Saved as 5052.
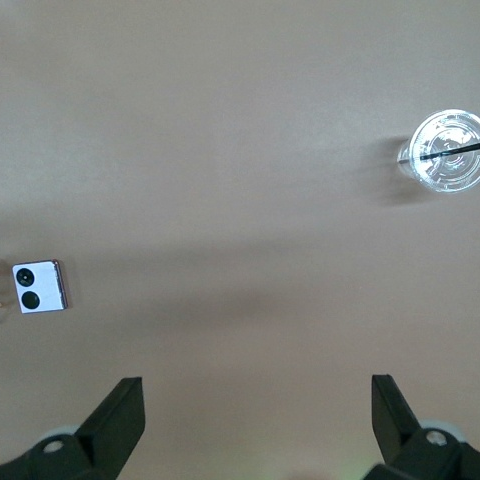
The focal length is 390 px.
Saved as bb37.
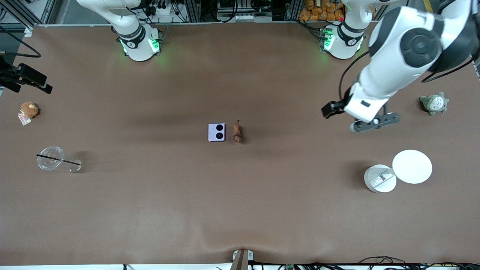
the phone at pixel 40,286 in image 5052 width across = 3.1 in
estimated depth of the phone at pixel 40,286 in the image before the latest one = 25.1 in
